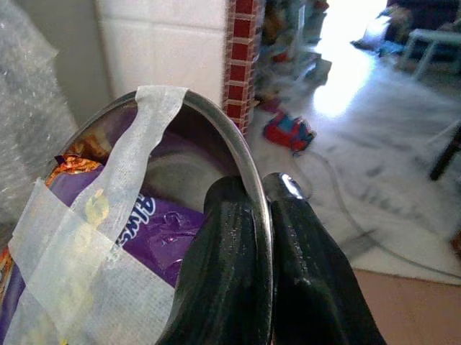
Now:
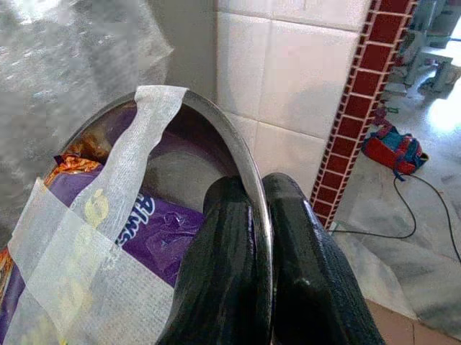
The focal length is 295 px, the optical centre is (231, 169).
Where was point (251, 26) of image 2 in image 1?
[134, 30]
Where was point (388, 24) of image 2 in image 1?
[243, 23]
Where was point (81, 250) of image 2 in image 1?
moved
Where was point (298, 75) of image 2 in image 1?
[184, 69]
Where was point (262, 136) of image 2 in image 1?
hidden
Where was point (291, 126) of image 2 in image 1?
hidden
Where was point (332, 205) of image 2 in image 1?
hidden
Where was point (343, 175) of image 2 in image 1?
hidden
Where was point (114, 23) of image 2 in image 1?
out of view
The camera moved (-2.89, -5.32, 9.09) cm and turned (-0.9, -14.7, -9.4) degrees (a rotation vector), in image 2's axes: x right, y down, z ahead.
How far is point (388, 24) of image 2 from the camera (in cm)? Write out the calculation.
Same point in image 1: (243, 23)
Lens distortion: small
Corrected for the turn = (243, 23) rotated by (0.9, 14.7, 9.4) degrees = (348, 19)
Parallax in x = 348 - 388 = -40 px
Pixels from centre = 348 - 231 = 117 px
Depth = (focal length * move right - pixels from centre * move ahead) / parallax = (295 * (-2.89) - 117 * 9.09) / (-40) = (-852.55 - 1063.53) / (-40) = -1916.08 / (-40) = 47.9 cm
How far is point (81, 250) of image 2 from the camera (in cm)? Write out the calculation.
Same point in image 1: it moved, so can't triangulate
Depth by eye ≈ 11.2 cm
